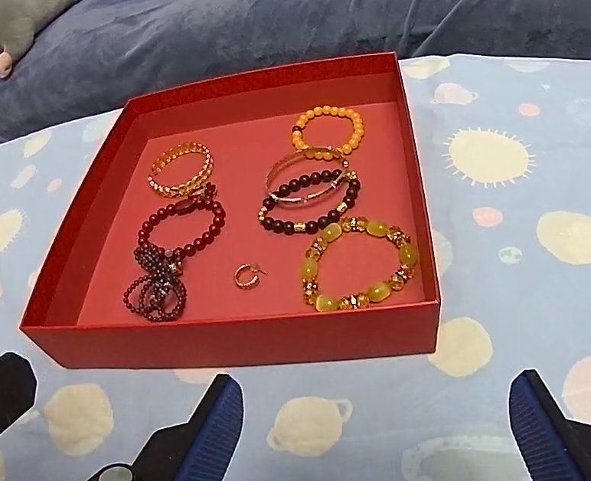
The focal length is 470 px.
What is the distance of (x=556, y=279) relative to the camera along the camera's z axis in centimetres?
24.7

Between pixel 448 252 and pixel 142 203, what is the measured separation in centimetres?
24.2

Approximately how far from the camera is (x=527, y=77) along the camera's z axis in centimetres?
38.6

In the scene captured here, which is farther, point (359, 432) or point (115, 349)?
point (115, 349)

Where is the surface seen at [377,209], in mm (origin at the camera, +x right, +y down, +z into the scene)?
(54, -21, 312)

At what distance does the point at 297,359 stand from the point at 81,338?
124mm

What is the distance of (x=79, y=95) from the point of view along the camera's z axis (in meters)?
0.901

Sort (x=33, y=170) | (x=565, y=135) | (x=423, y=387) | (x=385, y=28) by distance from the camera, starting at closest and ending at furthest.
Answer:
(x=423, y=387) < (x=565, y=135) < (x=33, y=170) < (x=385, y=28)

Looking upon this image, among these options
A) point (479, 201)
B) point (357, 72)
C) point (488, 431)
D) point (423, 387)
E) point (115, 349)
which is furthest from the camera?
point (357, 72)

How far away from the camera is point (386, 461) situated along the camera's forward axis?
0.677ft

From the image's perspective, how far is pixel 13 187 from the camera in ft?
1.515

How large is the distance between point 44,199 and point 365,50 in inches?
23.96

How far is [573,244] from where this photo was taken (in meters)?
0.259

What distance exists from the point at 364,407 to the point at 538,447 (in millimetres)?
147

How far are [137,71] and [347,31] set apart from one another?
1.359 ft

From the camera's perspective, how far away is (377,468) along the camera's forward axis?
0.673 ft

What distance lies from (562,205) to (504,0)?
2.051 feet

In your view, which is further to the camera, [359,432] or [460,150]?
[460,150]

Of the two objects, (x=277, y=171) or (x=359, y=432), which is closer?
(x=359, y=432)

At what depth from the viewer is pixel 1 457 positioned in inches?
9.83

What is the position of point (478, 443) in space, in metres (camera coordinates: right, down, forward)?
(0.085, 0.098, 0.200)

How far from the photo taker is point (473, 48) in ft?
2.552

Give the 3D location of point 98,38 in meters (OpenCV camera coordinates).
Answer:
(-0.428, -0.420, 0.877)
